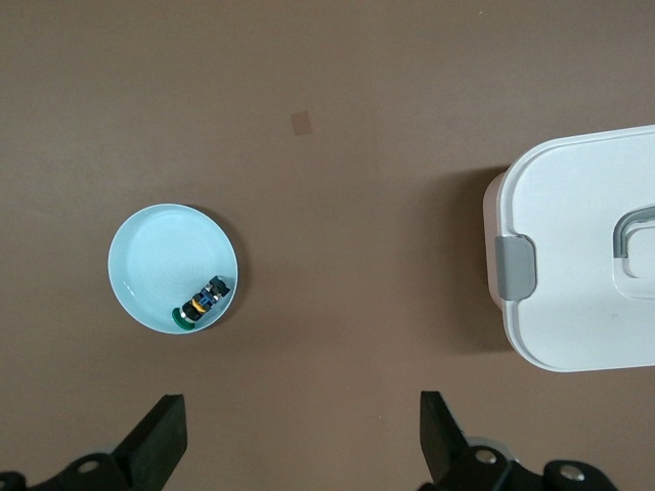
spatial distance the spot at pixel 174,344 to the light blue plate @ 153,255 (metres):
0.135
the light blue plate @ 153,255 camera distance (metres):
0.563
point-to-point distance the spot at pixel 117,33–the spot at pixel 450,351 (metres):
0.629
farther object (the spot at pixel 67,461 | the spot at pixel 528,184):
spot at pixel 67,461
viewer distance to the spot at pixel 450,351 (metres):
0.563
